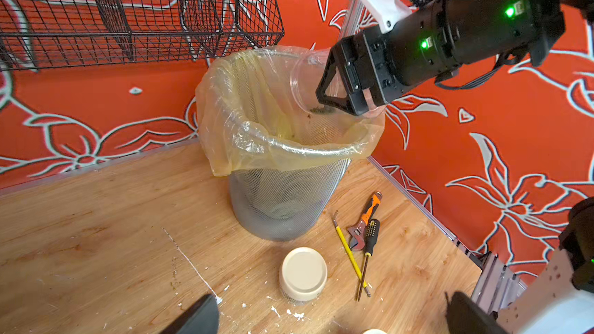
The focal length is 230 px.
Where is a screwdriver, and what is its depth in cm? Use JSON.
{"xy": [374, 224], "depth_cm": 59.0}
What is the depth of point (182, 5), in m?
0.416
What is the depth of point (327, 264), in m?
0.510
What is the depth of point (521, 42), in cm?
17.8
